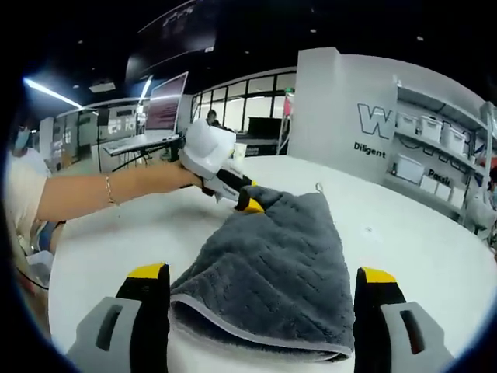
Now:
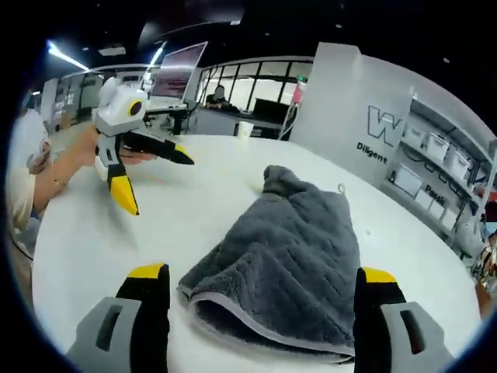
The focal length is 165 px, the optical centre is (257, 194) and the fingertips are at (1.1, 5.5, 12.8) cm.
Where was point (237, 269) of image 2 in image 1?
[204, 275]
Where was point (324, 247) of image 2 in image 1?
[300, 248]
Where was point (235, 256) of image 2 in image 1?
[207, 266]
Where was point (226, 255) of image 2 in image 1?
[201, 266]
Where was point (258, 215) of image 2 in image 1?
[231, 228]
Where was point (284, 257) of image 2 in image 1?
[256, 263]
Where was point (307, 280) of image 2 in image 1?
[279, 281]
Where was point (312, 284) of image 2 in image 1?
[285, 284]
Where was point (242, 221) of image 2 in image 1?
[216, 235]
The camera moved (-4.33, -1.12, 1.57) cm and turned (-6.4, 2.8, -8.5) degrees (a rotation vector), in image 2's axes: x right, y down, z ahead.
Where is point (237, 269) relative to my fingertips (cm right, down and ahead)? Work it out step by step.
Match in image 1: (204, 275)
Lens distortion: too large to triangulate
Depth by eye ≈ 12.0 cm
Right of the camera ≈ -1.5 cm
Down from the camera ≈ 6.0 cm
Offset = (right, down, depth) − fingertips = (-1.5, 6.0, 12.0) − (1.1, 5.5, 12.8) = (-2.6, 0.5, -0.8) cm
Between the fingers? maybe
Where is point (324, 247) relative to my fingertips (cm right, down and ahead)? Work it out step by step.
Match in image 1: (300, 248)
Lens distortion: too large to triangulate
Depth by eye ≈ 19.6 cm
Right of the camera ≈ 8.8 cm
Down from the camera ≈ 7.0 cm
Offset = (right, down, depth) − fingertips = (8.8, 7.0, 19.6) − (1.1, 5.5, 12.8) = (7.7, 1.5, 6.8) cm
Between the fingers? no
